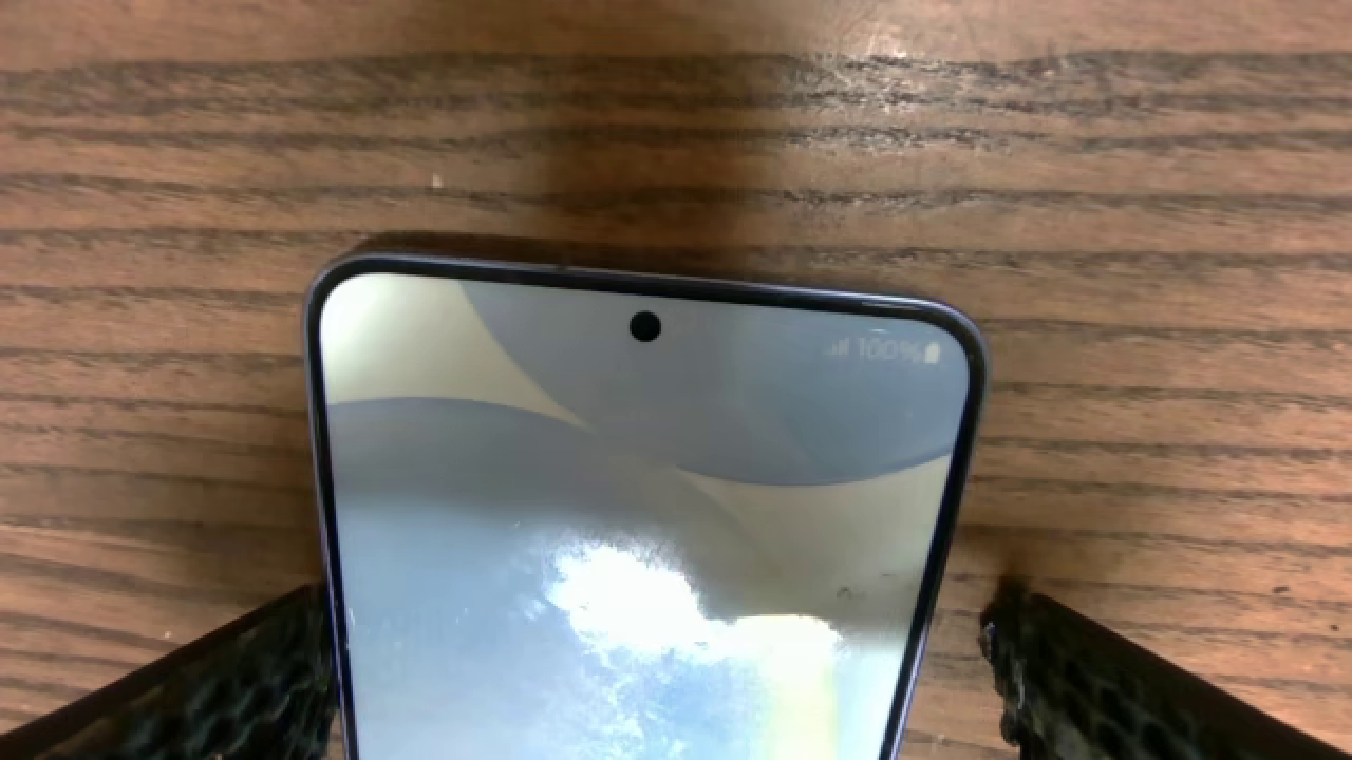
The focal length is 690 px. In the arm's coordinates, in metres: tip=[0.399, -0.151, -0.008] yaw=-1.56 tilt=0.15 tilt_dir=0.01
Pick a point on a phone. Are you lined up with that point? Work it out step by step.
Phone: pixel (641, 457)
Spot straight below the gripper: (670, 623)
Gap right in the image ≈ -0.004 m
Gap up in the image ≈ 0.027 m
Image right, in the arm's axes = (cos(yaw), sin(yaw)) = (cos(-1.56), sin(-1.56)) = (0.011, -1.000)
Image up, in the arm's axes = (-sin(yaw), cos(yaw)) = (1.000, 0.011)
Move = gap right × image right + gap up × image up = -0.004 × (0.011, -1.000) + 0.027 × (1.000, 0.011) = (0.027, 0.004) m
New position = tip + move = (0.399, -0.151) + (0.027, 0.004) = (0.426, -0.147) m
Length of the move = √(0.027² + 0.004²) = 0.027 m
Lined up (within 0.02 m)? 0.027 ≥ 0.02, so no
